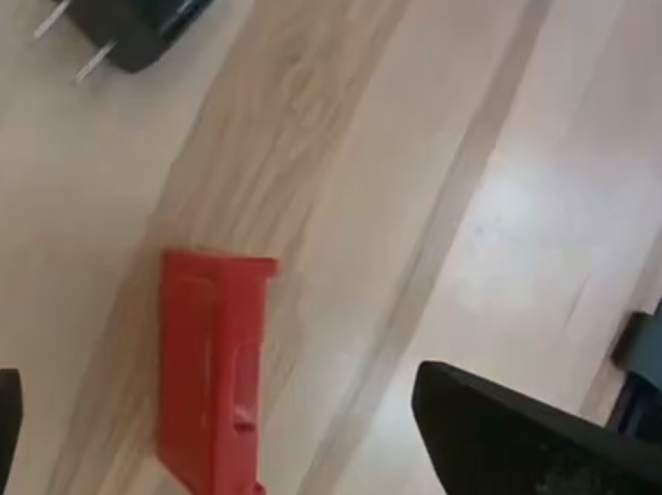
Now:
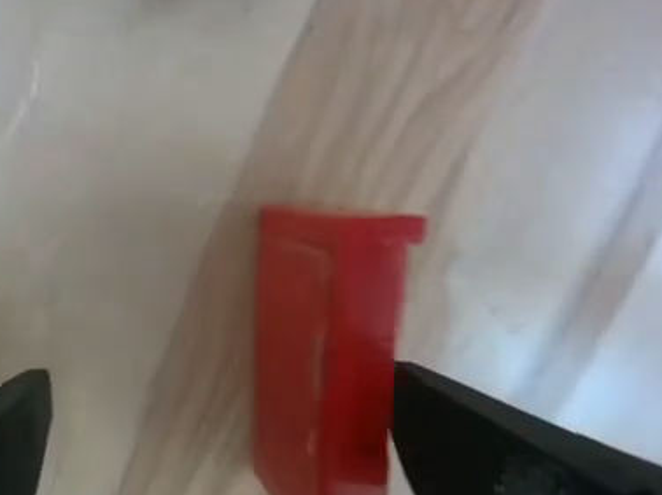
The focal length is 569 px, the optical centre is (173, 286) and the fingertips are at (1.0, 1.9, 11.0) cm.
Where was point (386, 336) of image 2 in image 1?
[254, 346]
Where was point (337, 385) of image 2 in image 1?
[222, 380]
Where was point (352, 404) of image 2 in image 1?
[233, 394]
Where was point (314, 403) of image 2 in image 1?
[205, 392]
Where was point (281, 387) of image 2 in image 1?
[180, 384]
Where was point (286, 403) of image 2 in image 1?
[184, 395]
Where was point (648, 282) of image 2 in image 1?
[432, 312]
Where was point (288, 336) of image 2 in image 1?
[186, 345]
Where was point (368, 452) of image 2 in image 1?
[245, 428]
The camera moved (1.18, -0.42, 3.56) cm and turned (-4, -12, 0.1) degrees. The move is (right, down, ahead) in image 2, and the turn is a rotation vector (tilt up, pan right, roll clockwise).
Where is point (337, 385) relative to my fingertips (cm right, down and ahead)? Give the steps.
In image 1: (222, 380)
Lens distortion: small
With the camera's turn undone = (222, 380) rotated by (4, 12, -0.1) degrees = (345, 342)
Parallax in y = 342 − 385 = -43 px
Pixels from centre = 342 − 286 = 56 px
Depth = (focal length × move down − pixels from centre × move ahead) ÷ parallax = (569 × (-0.42) − 56 × 3.56) ÷ (-43) = (-238.98 − 199.36) ÷ (-43) = -438.34 ÷ (-43) = 10.2 cm
Right of the camera = (x − centre x) × depth ÷ focal length = (337 − 173) × 10.2 ÷ 569 = 2.9 cm
Down from the camera = (y − centre y) × depth ÷ focal length = (385 − 286) × 10.2 ÷ 569 = 1.8 cm
From the fingertips = (right, down, depth) − fingertips = (2.9, 1.8, 10.2) − (1.0, 1.9, 11.0) = (1.9, -0.1, -0.8) cm
If I closed now, would that point be between the fingertips? yes
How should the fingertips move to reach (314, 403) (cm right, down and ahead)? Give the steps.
In image 1: (205, 392)
Lens distortion: small
With the camera's turn undone = (205, 392) rotated by (4, 12, -0.1) degrees = (327, 354)
Parallax in y = 354 − 403 = -49 px
Pixels from centre = 354 − 286 = 68 px
Depth = (focal length × move down − pixels from centre × move ahead) ÷ parallax = (569 × (-0.42) − 68 × 3.56) ÷ (-49) = (-238.98 − 242.08) ÷ (-49) = -481.06 ÷ (-49) = 9.8 cm
Right of the camera = (x − centre x) × depth ÷ focal length = (314 − 173) × 9.8 ÷ 569 = 2.4 cm
Down from the camera = (y − centre y) × depth ÷ focal length = (403 − 286) × 9.8 ÷ 569 = 2.0 cm
From the fingertips = (right, down, depth) − fingertips = (2.4, 2.0, 9.8) − (1.0, 1.9, 11.0) = (1.4, 0.1, -1.2) cm
If I closed now, would that point be between the fingertips? yes
